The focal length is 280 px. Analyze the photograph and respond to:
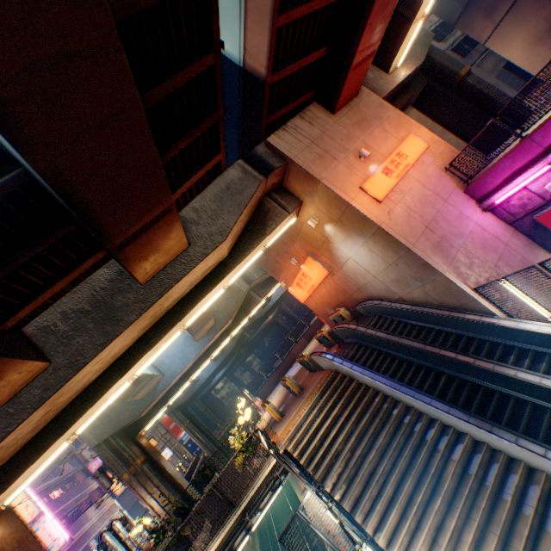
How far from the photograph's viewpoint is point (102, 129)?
4.73 m

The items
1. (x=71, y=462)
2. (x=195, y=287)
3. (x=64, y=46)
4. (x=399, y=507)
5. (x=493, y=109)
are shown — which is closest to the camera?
(x=64, y=46)

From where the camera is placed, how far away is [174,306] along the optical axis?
10516 millimetres

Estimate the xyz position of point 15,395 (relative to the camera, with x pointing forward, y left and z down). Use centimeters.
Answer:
(766, 721, 334)

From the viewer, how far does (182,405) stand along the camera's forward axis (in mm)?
40969

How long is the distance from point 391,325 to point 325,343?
17.2 feet

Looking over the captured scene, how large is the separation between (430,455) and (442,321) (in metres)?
5.29

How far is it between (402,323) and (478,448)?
610cm

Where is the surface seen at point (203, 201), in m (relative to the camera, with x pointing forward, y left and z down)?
(10.70, 2.79, -2.86)

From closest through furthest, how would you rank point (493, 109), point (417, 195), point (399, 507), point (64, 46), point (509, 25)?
point (64, 46), point (399, 507), point (417, 195), point (493, 109), point (509, 25)

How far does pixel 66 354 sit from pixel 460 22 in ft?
117

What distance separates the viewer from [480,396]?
9391mm

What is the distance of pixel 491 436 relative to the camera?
7598mm

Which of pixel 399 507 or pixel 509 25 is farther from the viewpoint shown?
pixel 509 25

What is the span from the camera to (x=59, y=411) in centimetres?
882

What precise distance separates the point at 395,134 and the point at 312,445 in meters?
14.1

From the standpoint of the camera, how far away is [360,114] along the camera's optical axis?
43.2ft

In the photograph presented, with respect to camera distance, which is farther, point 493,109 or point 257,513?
point 493,109

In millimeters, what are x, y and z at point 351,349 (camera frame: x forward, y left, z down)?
(13906, -3846, 3759)

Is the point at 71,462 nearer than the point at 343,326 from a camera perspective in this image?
No

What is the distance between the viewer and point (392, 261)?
1191 cm

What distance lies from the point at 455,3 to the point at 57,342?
3554 centimetres

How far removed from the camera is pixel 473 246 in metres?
11.2
